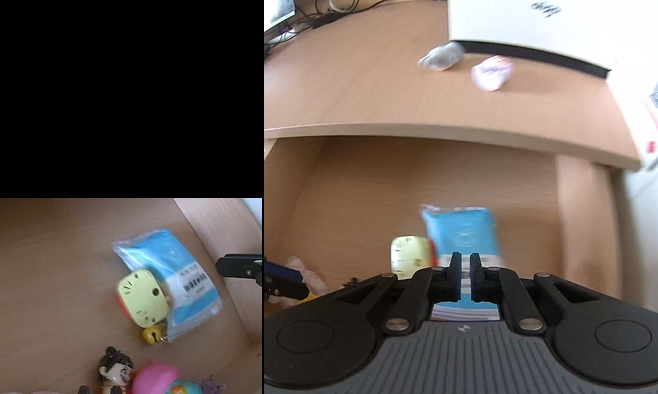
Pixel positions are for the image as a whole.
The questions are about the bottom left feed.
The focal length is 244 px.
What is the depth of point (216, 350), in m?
0.29
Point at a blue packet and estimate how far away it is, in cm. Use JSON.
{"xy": [167, 275], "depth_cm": 23.9}
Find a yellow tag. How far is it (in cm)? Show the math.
Position in the image: (142, 298)
Edges: (127, 275), (159, 322)
Size in pixels = √((159 − 127)² + (322 − 275)²) = 57 px
True size ≈ 5.7 cm
Depth = focal length × true size ÷ size in pixels = 244 × 5.7 ÷ 57 = 24.4 cm
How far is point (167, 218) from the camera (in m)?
0.32
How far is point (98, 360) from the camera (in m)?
0.23
